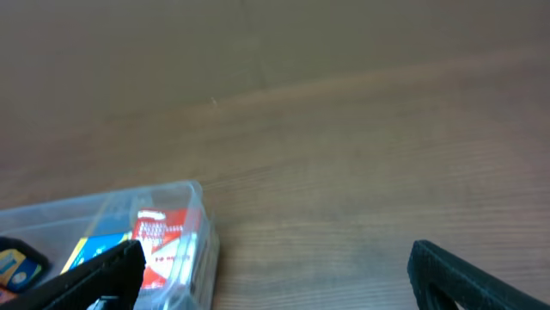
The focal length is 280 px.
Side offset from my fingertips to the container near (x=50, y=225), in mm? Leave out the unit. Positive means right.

-291

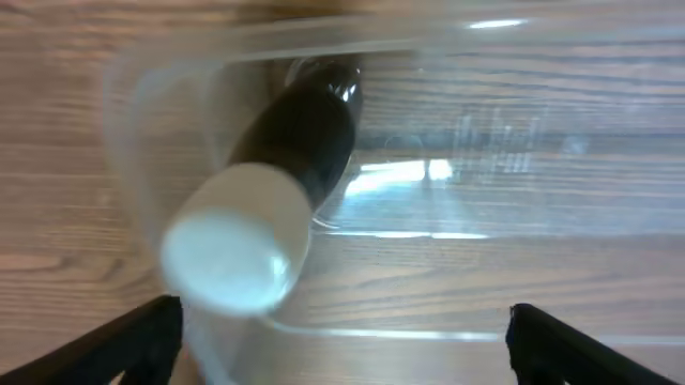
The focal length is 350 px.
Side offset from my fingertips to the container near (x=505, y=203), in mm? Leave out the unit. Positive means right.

90

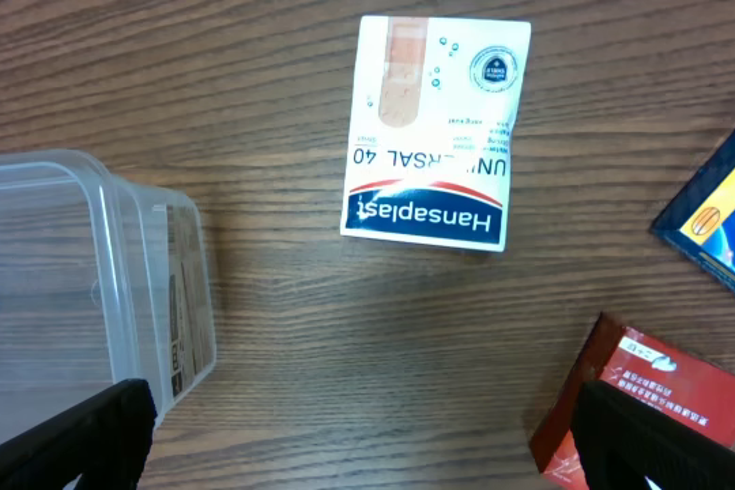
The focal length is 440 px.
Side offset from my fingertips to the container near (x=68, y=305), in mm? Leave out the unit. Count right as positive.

-183

